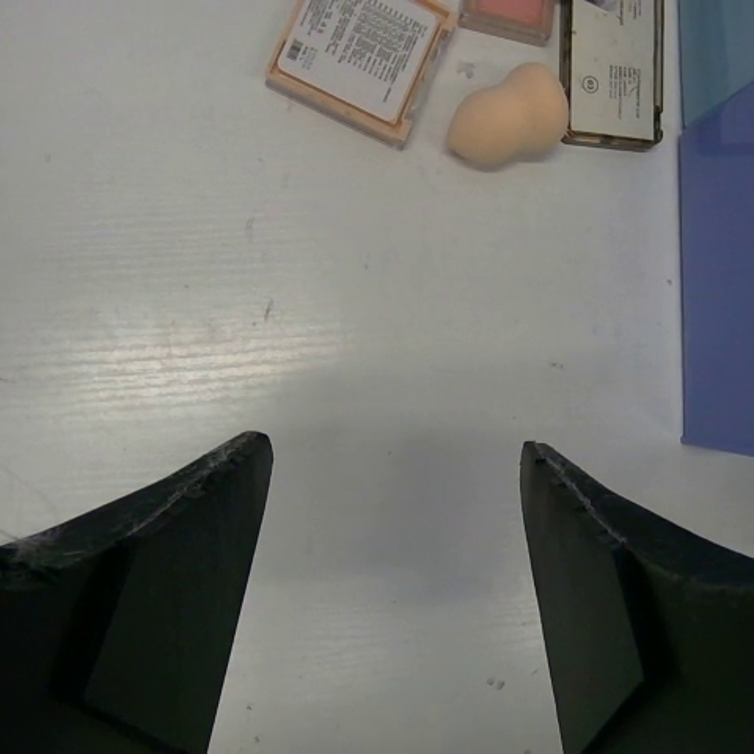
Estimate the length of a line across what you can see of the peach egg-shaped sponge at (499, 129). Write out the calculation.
True span ≈ 5.4 cm
Opposite edges: (456, 155), (563, 92)
Apparent span = √((563 - 456)² + (155 - 92)²) = 124 px
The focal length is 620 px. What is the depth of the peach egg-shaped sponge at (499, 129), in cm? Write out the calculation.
Depth = focal length · true span / apparent span = 620 · 5.4 / 124 = 27.0 cm
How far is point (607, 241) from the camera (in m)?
0.316
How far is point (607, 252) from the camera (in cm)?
31.6
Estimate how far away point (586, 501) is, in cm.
10.1
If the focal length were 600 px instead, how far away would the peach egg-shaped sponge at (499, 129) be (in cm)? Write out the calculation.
Depth = focal length · true span / apparent span = 600 · 5.4 / 124 = 26.1 cm
